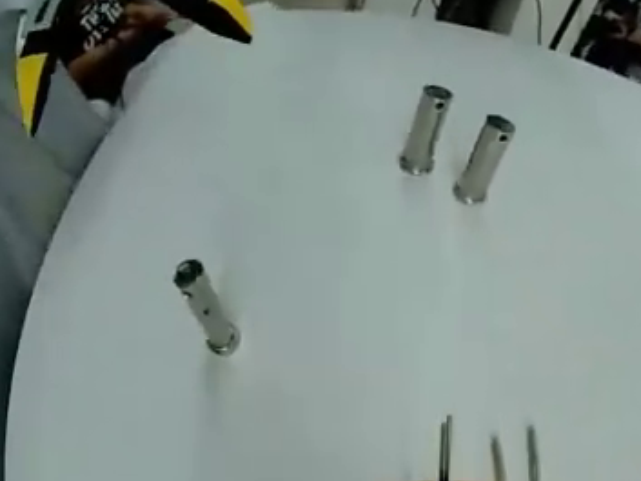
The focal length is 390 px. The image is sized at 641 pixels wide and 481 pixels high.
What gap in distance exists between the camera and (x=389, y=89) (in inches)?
13.54

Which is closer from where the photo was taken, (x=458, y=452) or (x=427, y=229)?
(x=458, y=452)

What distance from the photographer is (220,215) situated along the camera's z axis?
247 mm

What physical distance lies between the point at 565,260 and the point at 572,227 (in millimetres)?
37

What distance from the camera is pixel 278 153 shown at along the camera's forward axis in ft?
0.928

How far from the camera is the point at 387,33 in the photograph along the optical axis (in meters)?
0.435

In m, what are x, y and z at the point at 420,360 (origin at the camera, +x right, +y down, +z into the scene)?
(0.050, 0.061, 0.186)

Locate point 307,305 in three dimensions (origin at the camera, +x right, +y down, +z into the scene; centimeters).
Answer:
(-0.7, 3.5, 20.7)

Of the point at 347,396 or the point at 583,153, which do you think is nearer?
the point at 347,396

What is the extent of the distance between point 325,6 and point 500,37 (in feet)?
7.585

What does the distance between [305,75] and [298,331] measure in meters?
0.264

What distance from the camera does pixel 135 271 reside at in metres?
0.223

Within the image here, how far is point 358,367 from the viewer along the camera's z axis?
185mm

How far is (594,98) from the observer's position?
1.290 feet

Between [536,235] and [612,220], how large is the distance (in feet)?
0.300

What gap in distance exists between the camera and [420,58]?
393 millimetres

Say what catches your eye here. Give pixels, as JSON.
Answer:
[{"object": "thin cotter pin", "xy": [445, 449]}]

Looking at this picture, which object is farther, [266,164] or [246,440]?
[266,164]
